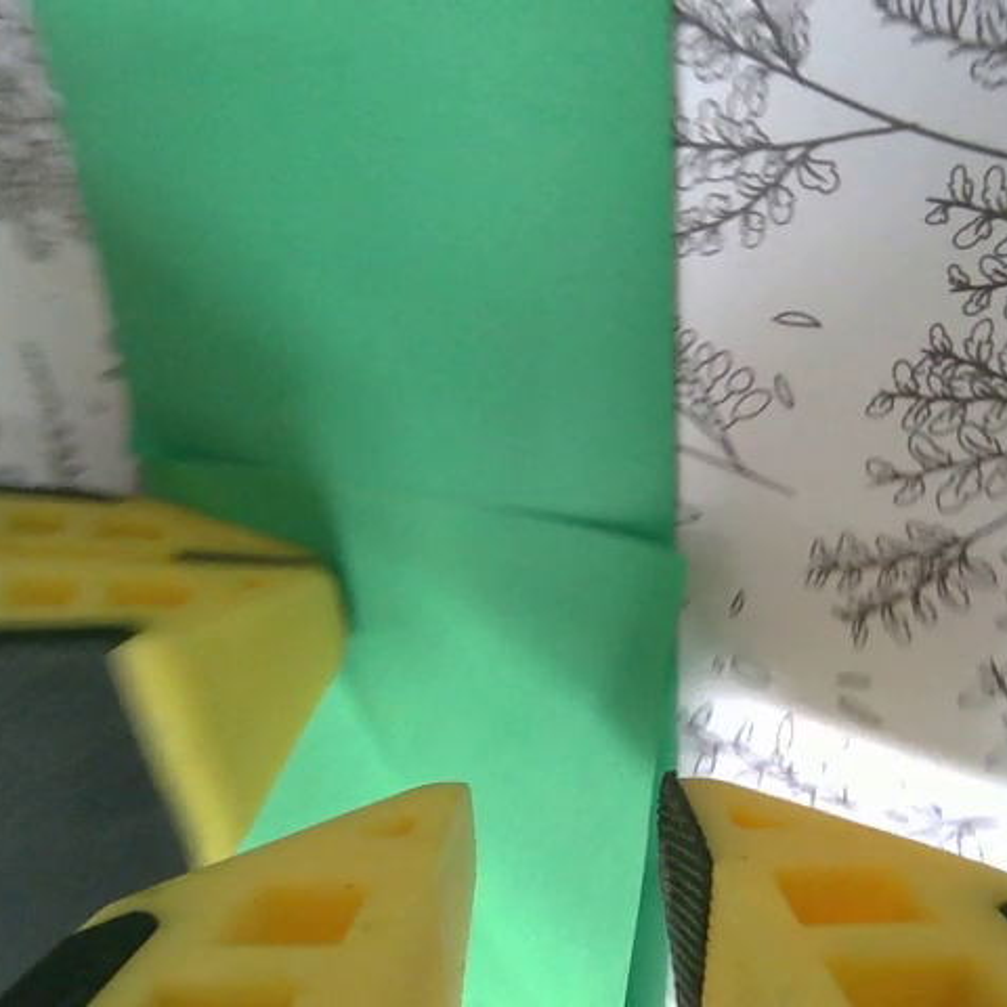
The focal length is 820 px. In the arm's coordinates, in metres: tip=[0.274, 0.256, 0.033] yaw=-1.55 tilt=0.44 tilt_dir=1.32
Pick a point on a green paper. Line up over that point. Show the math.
Green paper: at (510, 645)
Going straight down, the gripper lands at: (638, 712)
Error right in the image ≈ -0.020 m
Error up in the image ≈ 0.006 m
Image right, in the arm's axes = (cos(yaw), sin(yaw)) = (cos(-1.55), sin(-1.55)) = (0.021, -1.000)
Image up, in the arm's axes = (-sin(yaw), cos(yaw)) = (1.000, 0.021)
Move = error right × image right + error up × image up = -0.020 × (0.021, -1.000) + 0.006 × (1.000, 0.021) = (0.006, 0.020) m
Target = tip + move = (0.274, 0.256) + (0.006, 0.020) = (0.280, 0.276) m
Length of the move = √(0.006² + 0.020²) = 0.021 m
Lined up already (within 0.02 m)? 0.021 ≥ 0.02, so no
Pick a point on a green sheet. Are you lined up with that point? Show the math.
Green sheet: at (380, 219)
Going straight down, the gripper lands at: (638, 712)
Error right in the image ≈ -0.036 m
Error up in the image ≈ 0.066 m
Image right, in the arm's axes = (cos(yaw), sin(yaw)) = (cos(-1.55), sin(-1.55)) = (0.021, -1.000)
Image up, in the arm's axes = (-sin(yaw), cos(yaw)) = (1.000, 0.021)
Move = error right × image right + error up × image up = -0.036 × (0.021, -1.000) + 0.066 × (1.000, 0.021) = (0.065, 0.037) m
Target = tip + move = (0.274, 0.256) + (0.065, 0.037) = (0.339, 0.293) m
Length of the move = √(0.065² + 0.037²) = 0.075 m
Lined up (within 0.02 m)? 0.075 ≥ 0.02, so no
